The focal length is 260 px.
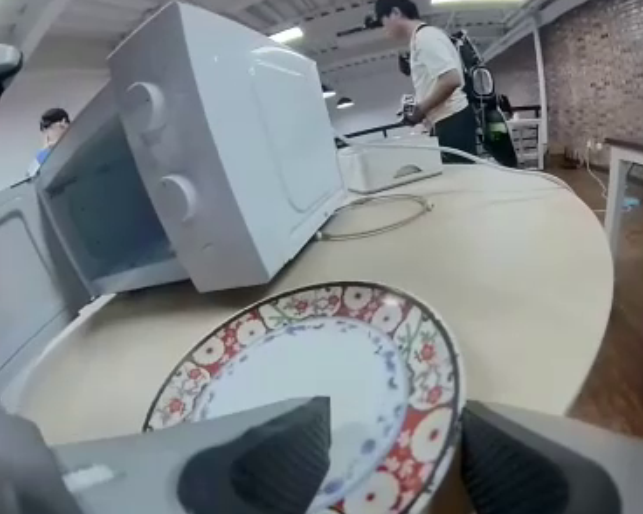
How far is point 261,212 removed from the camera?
0.23 m

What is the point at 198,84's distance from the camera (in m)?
0.17

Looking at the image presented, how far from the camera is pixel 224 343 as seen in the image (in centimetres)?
18.1

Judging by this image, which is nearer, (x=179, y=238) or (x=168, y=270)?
(x=179, y=238)

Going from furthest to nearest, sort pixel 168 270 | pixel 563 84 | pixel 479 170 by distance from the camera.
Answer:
1. pixel 563 84
2. pixel 479 170
3. pixel 168 270

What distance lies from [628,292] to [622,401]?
642 mm

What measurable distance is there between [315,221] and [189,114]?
184 mm

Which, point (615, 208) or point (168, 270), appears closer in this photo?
point (168, 270)

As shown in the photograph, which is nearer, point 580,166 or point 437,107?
point 437,107

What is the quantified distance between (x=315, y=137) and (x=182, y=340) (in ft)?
0.95

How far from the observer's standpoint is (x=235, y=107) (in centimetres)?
20.7

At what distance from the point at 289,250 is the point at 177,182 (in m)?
0.12

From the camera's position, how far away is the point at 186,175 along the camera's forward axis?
0.21 meters

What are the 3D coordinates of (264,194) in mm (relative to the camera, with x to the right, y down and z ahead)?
(-50, -54, 235)

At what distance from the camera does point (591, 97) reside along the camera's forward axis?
6.257ft

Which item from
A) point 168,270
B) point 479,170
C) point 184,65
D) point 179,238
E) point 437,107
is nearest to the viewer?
point 184,65

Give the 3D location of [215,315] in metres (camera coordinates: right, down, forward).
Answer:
(-0.100, 0.053, 0.245)

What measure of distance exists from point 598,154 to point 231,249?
410.3 centimetres

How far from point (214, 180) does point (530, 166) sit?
4.53 m

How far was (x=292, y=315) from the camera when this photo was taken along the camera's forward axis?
0.19 m

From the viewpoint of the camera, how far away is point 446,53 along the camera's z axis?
1028 mm

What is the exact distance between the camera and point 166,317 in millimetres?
282

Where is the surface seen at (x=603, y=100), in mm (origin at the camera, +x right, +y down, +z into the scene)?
(3102, -1990, 1718)
